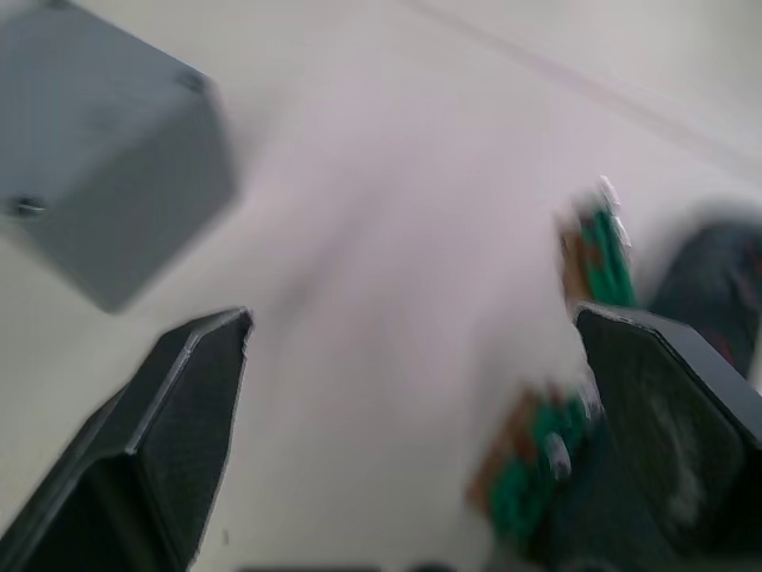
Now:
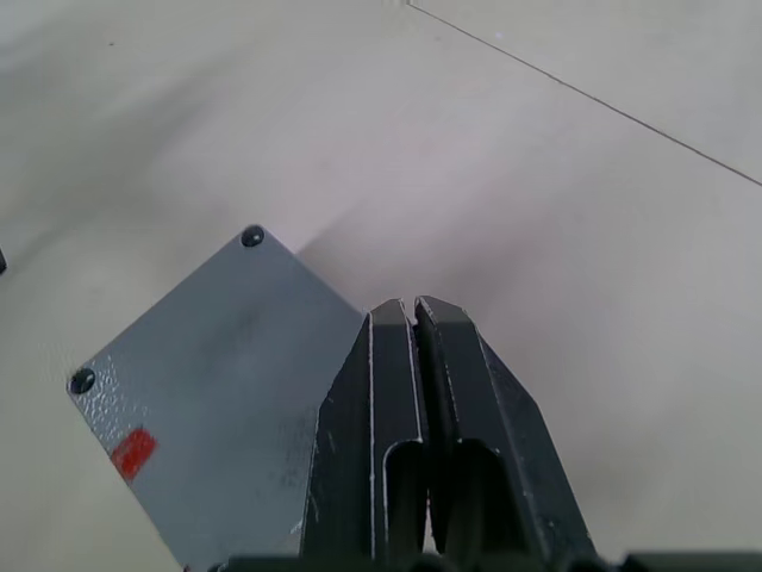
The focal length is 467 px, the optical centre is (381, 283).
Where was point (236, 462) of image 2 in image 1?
[32, 126]
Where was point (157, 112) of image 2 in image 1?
out of view
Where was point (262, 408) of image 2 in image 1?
[57, 95]
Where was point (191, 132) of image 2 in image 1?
out of view
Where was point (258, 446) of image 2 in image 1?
[54, 115]
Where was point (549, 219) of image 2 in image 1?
[326, 34]
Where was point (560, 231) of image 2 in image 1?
[334, 41]
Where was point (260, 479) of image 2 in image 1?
[55, 132]
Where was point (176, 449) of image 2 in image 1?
out of view
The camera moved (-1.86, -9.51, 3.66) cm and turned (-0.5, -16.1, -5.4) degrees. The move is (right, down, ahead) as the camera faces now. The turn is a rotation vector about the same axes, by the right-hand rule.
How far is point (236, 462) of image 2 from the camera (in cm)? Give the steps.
In image 1: (32, 126)
Lens distortion: small
Without the rotation = (32, 126) rotated by (0.5, 16.1, 5.4) degrees = (217, 122)
Disparity in y = 122 - 462 = -340 px
Pixels from centre = 122 - 283 = -161 px
Depth = (focal length · move down - pixels from centre · move ahead) / disparity = (467 · (-9.51) - (-161) · 3.66) / (-340) = (-4441.17 - (-589.26)) / (-340) = -3851.91 / (-340) = 11.3 cm
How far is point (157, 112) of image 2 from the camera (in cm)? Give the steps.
In image 1: out of view, so can't triangulate
Depth ≈ 25.8 cm
